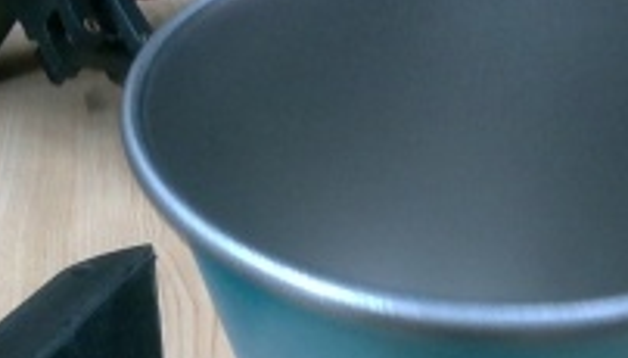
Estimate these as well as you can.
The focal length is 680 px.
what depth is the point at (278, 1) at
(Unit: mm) 121 mm
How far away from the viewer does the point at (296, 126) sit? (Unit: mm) 122 mm
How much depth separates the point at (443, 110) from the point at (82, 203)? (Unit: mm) 114 mm
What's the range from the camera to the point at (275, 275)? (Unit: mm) 62 mm
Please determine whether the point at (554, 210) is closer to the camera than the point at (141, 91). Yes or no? no
